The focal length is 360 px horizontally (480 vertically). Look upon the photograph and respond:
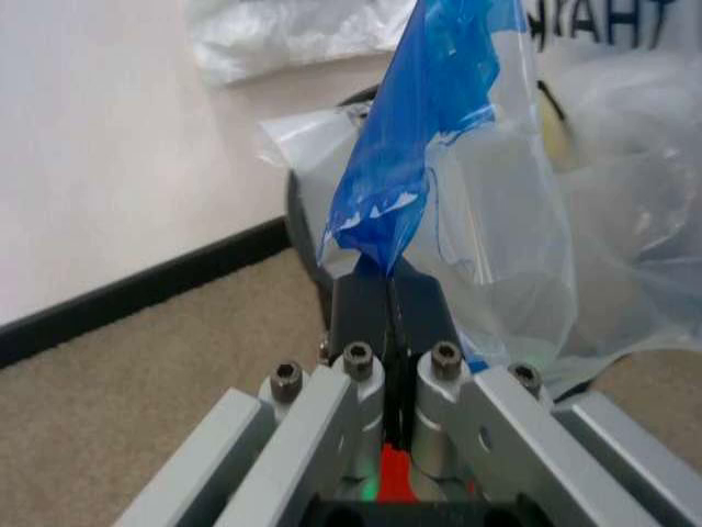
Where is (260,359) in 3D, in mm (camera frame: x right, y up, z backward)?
(-128, -100, -517)

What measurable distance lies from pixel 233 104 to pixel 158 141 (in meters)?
0.105

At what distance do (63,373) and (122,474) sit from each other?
189 mm

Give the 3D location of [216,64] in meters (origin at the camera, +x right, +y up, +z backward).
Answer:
(-0.161, 0.186, -0.432)

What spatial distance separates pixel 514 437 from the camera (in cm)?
6.8

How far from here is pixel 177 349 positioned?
1.750ft

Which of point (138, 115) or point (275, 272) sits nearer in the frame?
point (138, 115)

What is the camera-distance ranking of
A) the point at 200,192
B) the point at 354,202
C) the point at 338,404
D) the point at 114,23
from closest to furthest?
the point at 338,404
the point at 354,202
the point at 114,23
the point at 200,192

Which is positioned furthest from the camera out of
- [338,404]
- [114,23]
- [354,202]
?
[114,23]

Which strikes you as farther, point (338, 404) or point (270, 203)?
point (270, 203)

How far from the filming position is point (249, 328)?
1.827 ft

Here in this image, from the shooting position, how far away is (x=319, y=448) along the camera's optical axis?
0.069 meters

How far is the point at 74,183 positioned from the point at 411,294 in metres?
0.508

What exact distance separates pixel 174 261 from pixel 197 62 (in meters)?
0.250

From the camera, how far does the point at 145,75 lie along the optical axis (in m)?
0.430

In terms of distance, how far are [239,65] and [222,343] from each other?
0.296 meters

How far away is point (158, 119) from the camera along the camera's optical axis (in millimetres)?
461

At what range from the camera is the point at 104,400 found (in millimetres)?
486

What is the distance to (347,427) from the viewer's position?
0.268 feet

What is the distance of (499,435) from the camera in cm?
7.2

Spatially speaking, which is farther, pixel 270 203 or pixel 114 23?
pixel 270 203

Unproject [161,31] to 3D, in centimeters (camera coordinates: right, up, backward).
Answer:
(-22.0, 20.8, -41.6)

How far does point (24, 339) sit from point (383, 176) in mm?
643
